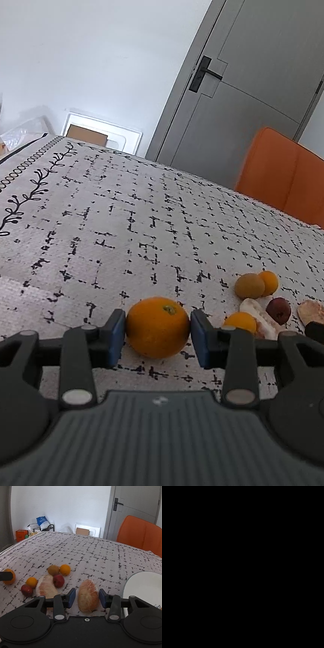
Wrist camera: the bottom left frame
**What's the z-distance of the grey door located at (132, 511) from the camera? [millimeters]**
The grey door located at (132, 511) sits about 1144 mm away.

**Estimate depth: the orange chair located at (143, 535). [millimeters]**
563 mm.

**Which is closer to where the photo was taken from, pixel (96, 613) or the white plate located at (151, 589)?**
Going with pixel (96, 613).

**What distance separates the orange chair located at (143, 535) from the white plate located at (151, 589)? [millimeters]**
About 582 mm apart.

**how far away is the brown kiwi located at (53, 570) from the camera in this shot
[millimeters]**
Somewhere near 197 mm.

